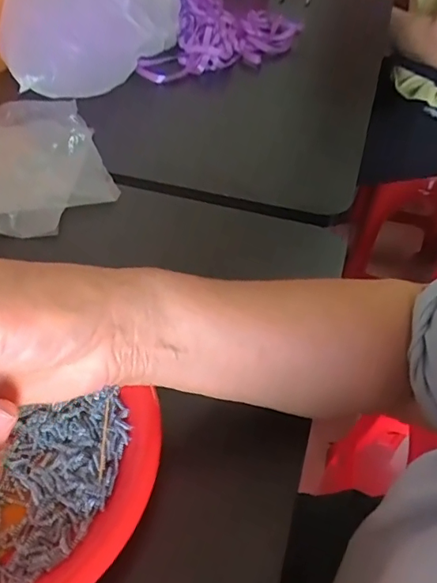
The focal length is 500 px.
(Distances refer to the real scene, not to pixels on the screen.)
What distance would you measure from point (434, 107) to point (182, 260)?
801mm

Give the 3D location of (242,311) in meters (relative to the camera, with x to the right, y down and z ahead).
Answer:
(0.012, 0.011, 0.272)

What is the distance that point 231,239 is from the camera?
0.54 meters

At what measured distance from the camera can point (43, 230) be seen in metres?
0.46

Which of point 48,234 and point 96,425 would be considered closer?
point 96,425

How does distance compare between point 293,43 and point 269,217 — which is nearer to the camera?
point 269,217

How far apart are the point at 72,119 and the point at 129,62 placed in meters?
0.17

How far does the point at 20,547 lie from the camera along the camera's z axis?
0.26 meters

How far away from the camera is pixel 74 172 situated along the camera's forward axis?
52.5 centimetres

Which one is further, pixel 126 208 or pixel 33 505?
pixel 126 208

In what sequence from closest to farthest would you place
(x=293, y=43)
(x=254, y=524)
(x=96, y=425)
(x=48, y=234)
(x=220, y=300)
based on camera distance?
(x=220, y=300) → (x=96, y=425) → (x=254, y=524) → (x=48, y=234) → (x=293, y=43)

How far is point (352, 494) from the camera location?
0.53 metres

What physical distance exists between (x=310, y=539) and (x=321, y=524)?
0.068 ft

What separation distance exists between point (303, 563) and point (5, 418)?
438mm

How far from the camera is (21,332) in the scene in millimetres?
195

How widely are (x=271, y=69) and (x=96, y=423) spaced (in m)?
0.63

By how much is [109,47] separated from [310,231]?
380 mm

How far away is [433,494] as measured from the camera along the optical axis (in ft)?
0.82

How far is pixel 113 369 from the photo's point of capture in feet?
0.77

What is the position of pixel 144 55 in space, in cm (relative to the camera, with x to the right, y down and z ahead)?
(-10.2, -31.8, 70.7)

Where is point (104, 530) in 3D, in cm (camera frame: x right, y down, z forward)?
(-6.1, 12.8, 25.9)

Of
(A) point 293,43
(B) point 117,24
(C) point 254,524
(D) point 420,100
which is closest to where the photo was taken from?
(C) point 254,524

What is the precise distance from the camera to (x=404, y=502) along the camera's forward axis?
0.27 metres
